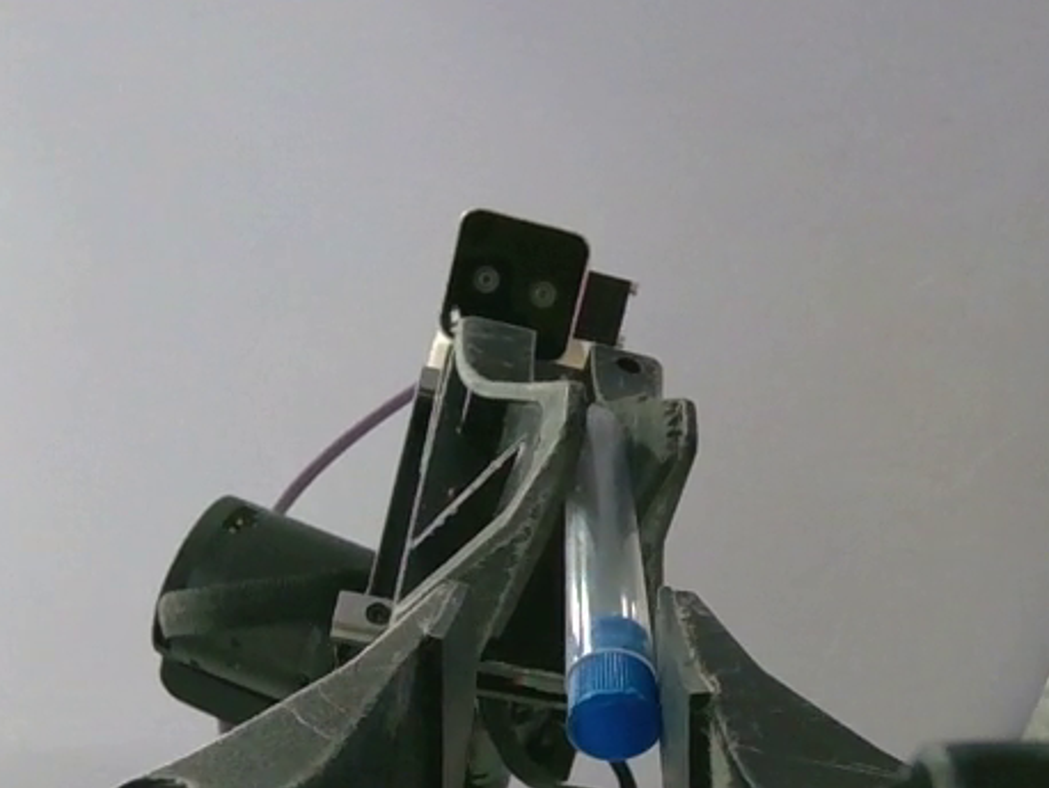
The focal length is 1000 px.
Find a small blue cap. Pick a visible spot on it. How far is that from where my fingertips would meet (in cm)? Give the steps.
Where the fingertips would meet: pixel (565, 617), depth ≈ 14.9 cm
Small blue cap: pixel (610, 679), depth ≈ 12.9 cm
Ahead = object depth − fingertip depth = 12.9 − 14.9 = -2.0 cm
Right of the fingertips ≈ 0.7 cm
Down from the fingertips ≈ 0.5 cm
Straight-line distance = √(ahead² + right² + down²) = √((-2.0)² + 0.7² + 0.5²) = 2.2 cm
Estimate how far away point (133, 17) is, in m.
0.66
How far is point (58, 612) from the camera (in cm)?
73.2
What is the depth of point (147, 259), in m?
0.69
